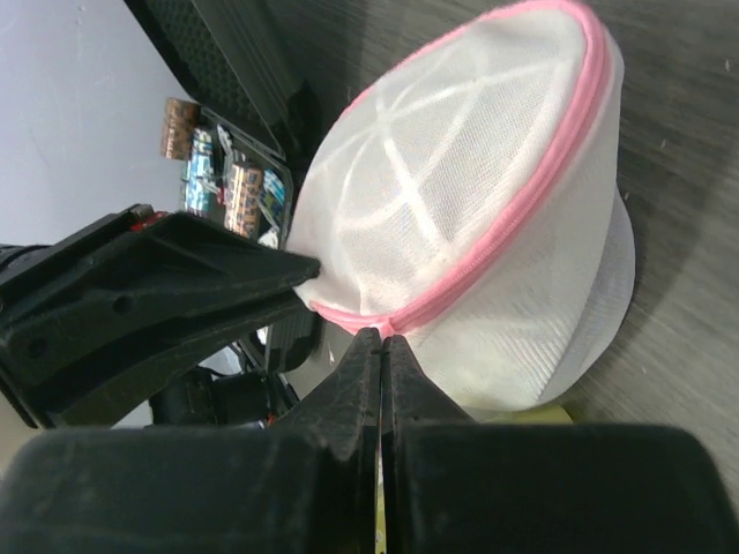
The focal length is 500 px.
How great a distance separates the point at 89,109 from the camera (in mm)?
635

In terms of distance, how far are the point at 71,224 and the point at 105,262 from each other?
58.4cm

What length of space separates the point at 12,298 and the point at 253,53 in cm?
23.6

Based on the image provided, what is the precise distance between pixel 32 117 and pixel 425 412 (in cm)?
70.1

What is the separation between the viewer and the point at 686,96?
0.203 m

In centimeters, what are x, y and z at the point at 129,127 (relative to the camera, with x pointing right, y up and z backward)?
(-31.4, 19.7, -67.0)

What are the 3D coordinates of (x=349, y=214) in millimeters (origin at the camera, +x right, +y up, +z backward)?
(-8, 24, -194)

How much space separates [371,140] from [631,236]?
0.130m

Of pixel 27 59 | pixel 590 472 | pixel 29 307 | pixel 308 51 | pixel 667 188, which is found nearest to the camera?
pixel 590 472

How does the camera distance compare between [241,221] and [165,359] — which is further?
[241,221]

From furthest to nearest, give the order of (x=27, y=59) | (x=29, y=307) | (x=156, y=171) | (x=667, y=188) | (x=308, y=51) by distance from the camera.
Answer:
1. (x=156, y=171)
2. (x=27, y=59)
3. (x=308, y=51)
4. (x=667, y=188)
5. (x=29, y=307)

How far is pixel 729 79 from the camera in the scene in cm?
19.0

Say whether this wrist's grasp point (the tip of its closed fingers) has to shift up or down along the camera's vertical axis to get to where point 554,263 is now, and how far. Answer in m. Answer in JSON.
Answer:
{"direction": "up", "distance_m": 0.024}

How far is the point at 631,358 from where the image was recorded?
23.3 cm

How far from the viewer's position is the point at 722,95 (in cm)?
19.2

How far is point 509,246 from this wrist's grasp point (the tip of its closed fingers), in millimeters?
48

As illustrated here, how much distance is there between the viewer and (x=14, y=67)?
1.890 feet

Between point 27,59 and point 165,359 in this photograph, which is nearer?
point 165,359

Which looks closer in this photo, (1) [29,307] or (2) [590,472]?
(2) [590,472]

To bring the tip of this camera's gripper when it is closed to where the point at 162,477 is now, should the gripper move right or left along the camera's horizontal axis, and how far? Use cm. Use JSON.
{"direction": "left", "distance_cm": 1.7}

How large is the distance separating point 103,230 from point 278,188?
0.217m

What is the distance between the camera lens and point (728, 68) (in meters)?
0.189

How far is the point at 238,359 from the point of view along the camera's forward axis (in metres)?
0.689

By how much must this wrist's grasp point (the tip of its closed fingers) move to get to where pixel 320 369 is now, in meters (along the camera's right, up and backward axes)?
(-0.054, -0.077, -0.373)

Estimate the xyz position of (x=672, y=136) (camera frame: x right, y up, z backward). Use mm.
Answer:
(131, 61, -209)

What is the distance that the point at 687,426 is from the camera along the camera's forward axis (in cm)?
21.4

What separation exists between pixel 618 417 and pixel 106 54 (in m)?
0.664
